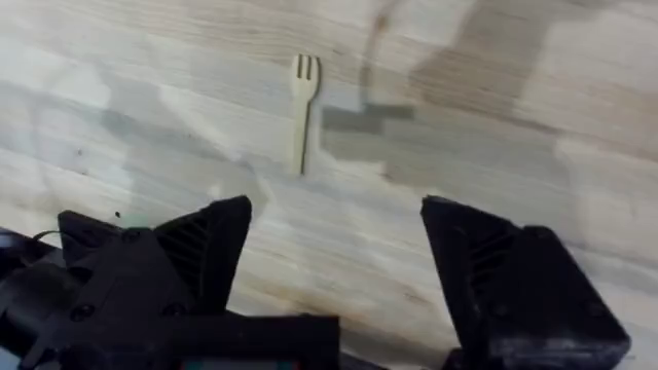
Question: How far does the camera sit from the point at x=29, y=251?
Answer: ~0.516 m

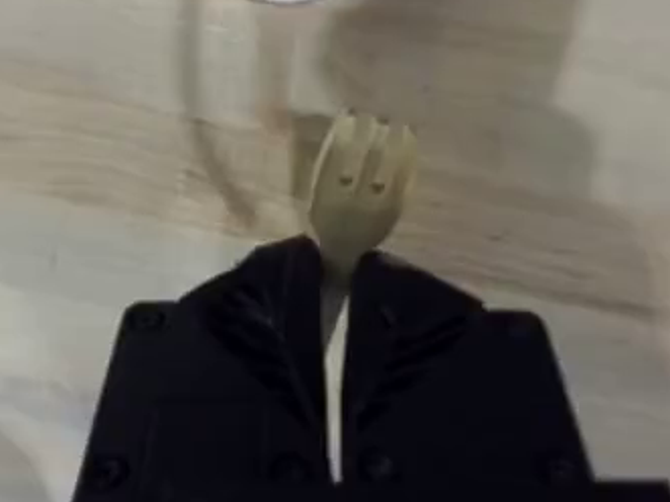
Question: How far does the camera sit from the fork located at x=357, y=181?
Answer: ~0.190 m

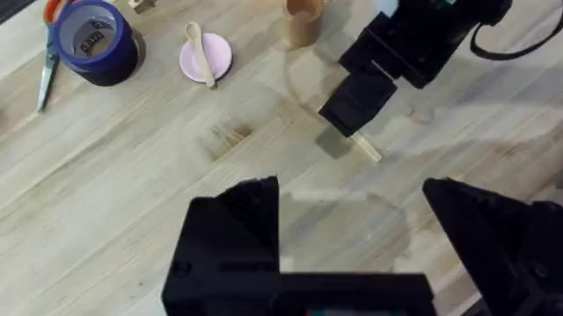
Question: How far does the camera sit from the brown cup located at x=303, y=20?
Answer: ~0.431 m

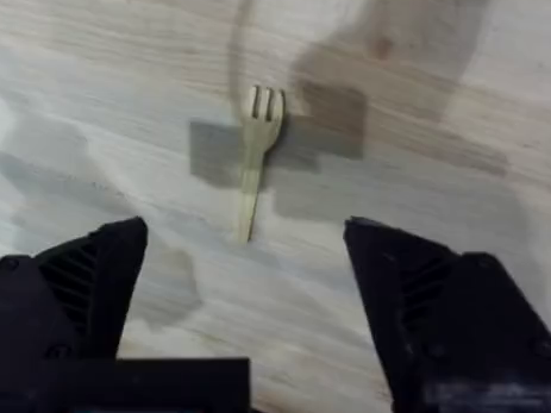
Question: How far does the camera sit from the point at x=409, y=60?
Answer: ~0.242 m

